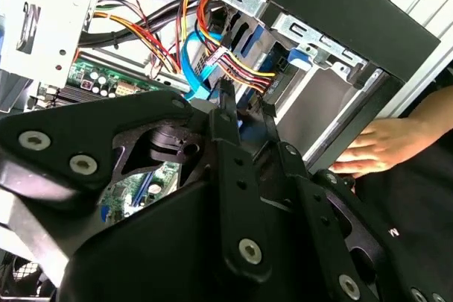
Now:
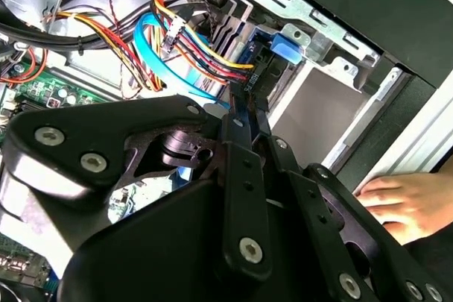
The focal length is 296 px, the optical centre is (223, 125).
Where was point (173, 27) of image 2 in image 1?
[218, 52]
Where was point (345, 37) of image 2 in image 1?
[343, 52]
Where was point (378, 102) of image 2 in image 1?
[363, 93]
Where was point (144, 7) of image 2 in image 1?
[169, 5]
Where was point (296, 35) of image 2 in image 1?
[307, 49]
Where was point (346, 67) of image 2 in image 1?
[342, 68]
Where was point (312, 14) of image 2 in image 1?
[321, 39]
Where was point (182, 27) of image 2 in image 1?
[225, 53]
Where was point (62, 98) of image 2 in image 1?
[94, 80]
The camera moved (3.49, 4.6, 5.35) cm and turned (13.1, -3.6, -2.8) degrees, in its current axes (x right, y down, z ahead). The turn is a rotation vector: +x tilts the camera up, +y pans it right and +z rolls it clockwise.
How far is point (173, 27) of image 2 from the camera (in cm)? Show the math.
Match in image 1: (218, 52)
Lens distortion: small
Corrected for the turn = (218, 52) rotated by (-13.1, 3.6, 2.8) degrees = (238, 121)
Shift in y = 121 - 27 = 94 px
Pixels from centre = 121 - 125 = -4 px
Depth = (focal length * move down - pixels from centre * move ahead) / shift = (296 * 4.6 - (-4) * 5.35) / 94 = (1361.6 - (-21.4)) / 94 = 1383 / 94 = 14.7 cm
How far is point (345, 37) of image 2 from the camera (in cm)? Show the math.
Match in image 1: (343, 52)
Lens distortion: small
Corrected for the turn = (343, 52) rotated by (-13.1, 3.6, 2.8) degrees = (363, 126)
Shift in y = 126 - 37 = 89 px
Pixels from centre = 126 - 125 = 1 px
Depth = (focal length * move down - pixels from centre * move ahead) / shift = (296 * 4.6 - 1 * 5.35) / 89 = (1361.6 - 5.35) / 89 = 1356.25 / 89 = 15.2 cm
